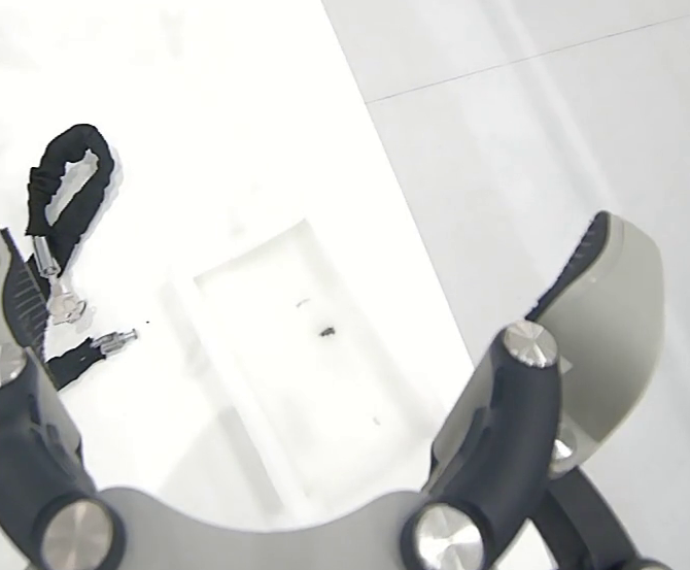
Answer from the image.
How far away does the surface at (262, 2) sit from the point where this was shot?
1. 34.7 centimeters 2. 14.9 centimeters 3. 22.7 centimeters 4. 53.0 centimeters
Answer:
4
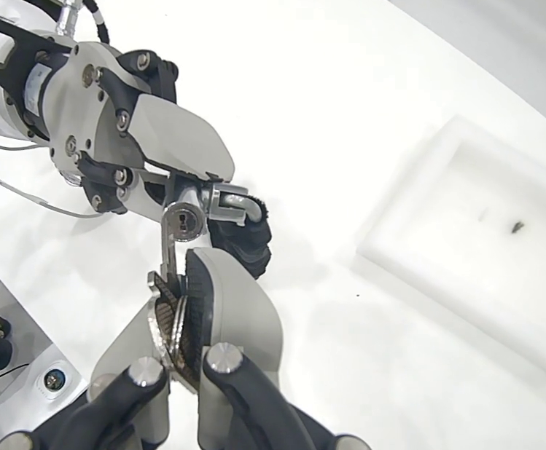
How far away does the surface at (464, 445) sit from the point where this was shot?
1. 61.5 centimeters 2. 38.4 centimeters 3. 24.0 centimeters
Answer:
2
